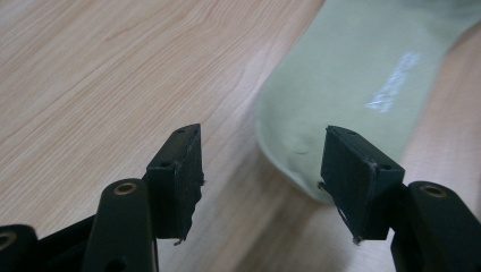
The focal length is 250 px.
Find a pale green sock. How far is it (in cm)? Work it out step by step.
Location: (351, 79)
Edge pixels: (298, 43), (420, 113)
Size in the image = √((420 − 298)² + (113 − 43)²) = 141 px
Actual size ≈ 7.8 cm
Distance from the camera = focal length × actual size ÷ size in the image = 250 × 7.8 ÷ 141 = 13.8 cm
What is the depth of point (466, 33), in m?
0.144
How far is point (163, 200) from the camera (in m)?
0.069
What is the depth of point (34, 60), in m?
0.171
